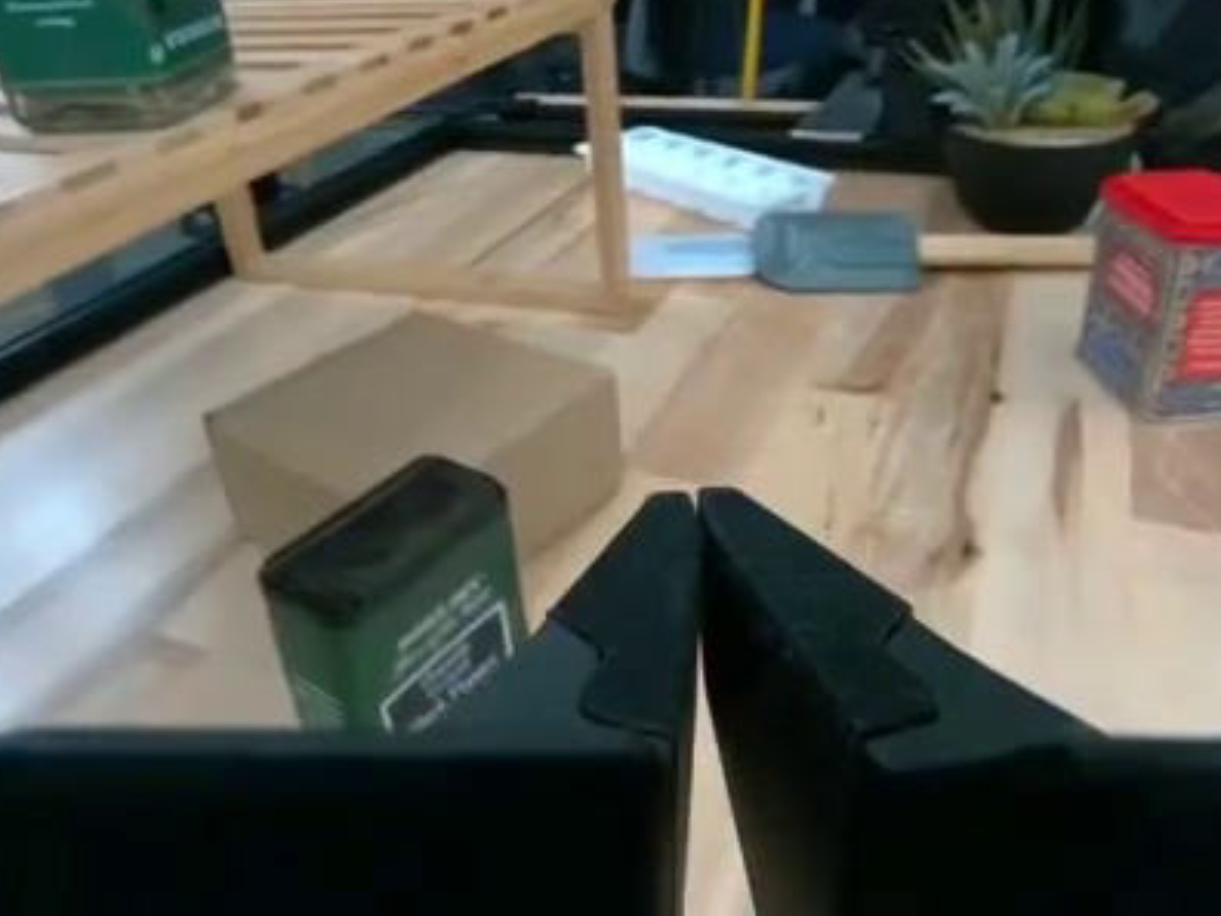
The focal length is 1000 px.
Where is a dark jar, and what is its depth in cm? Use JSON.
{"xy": [393, 593], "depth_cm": 23.3}
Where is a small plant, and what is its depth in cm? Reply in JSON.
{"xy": [1009, 100], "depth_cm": 55.0}
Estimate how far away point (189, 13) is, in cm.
25.1
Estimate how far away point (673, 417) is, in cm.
44.0
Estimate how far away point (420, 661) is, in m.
0.246
